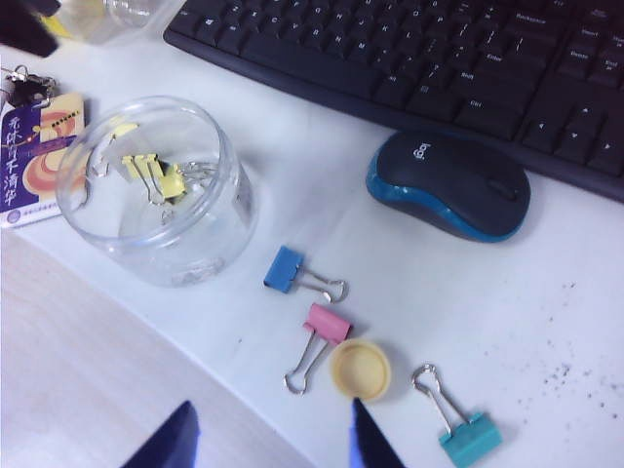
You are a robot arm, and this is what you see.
- measured depth of point (514, 208): 255 mm.
- z offset point (47, 280) from point (232, 420): 71 mm.
- the pink clip seen at (329, 323) depth (from camera): 251 mm.
- measured distance the pink clip seen at (329, 323) to point (39, 145): 270 mm.
- sensor-to-point (543, 255) distance: 260 mm.
- farther one between point (242, 114) and point (545, 309): Point (242, 114).
